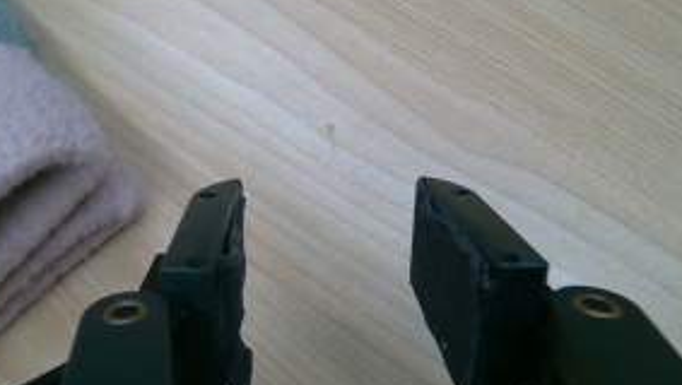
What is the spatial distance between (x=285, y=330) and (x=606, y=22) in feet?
0.497

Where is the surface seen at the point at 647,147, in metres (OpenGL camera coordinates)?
(0.095, 0.014, -0.173)

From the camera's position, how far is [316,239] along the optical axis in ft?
0.499

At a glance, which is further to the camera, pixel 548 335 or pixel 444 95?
pixel 444 95

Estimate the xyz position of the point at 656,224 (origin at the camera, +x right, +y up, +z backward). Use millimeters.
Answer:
(92, -10, -164)

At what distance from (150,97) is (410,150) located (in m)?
0.085

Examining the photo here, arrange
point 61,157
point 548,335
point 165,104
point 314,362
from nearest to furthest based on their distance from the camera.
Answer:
point 548,335 < point 61,157 < point 314,362 < point 165,104

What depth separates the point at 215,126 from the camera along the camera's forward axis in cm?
16.2

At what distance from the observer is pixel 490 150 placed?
168 millimetres

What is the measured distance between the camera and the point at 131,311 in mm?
68

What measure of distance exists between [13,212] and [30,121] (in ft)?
0.074

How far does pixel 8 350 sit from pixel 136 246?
0.141 feet

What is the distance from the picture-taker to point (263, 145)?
0.528 ft

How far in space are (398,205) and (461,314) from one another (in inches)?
3.08

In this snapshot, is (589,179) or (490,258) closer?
(490,258)

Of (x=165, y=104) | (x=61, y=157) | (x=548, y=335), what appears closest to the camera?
(x=548, y=335)

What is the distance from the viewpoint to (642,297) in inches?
6.11

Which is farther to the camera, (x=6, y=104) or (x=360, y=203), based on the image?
(x=360, y=203)

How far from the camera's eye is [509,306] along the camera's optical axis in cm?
7.5

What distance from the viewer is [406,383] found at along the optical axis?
0.461 ft

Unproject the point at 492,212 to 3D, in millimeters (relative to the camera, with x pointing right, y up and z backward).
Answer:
(24, -3, -88)

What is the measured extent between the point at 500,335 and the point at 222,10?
0.146 meters

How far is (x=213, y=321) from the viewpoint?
7.3cm
